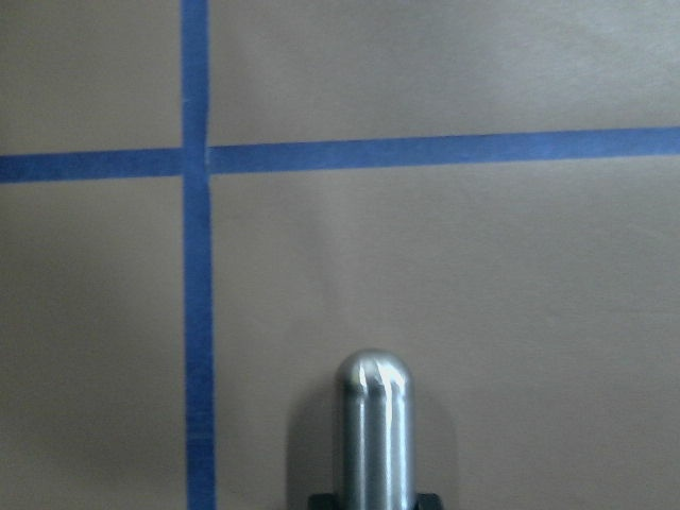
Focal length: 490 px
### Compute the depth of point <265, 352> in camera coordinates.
Roughly 16.1 cm.

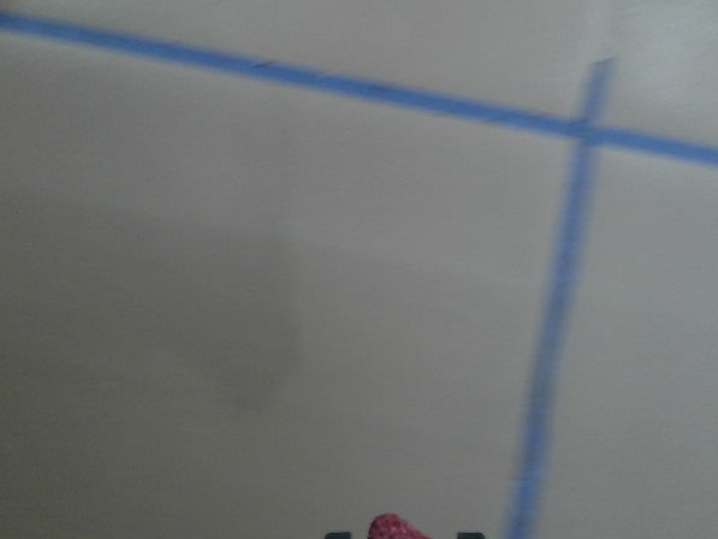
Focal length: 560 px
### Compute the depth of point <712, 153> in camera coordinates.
Roughly 27.1 cm.

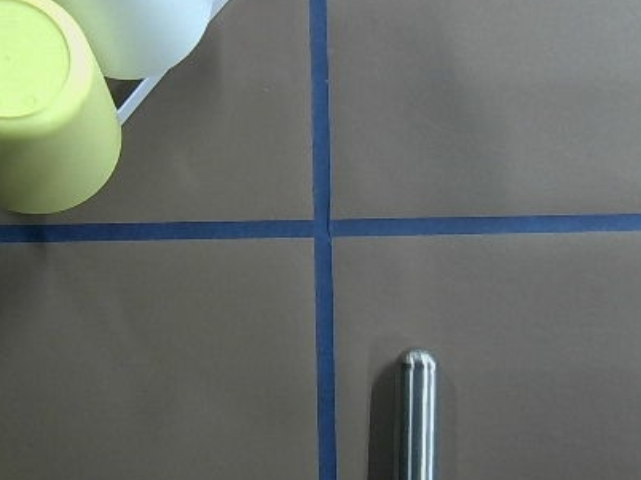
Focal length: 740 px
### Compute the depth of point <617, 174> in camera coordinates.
Roughly 42.1 cm.

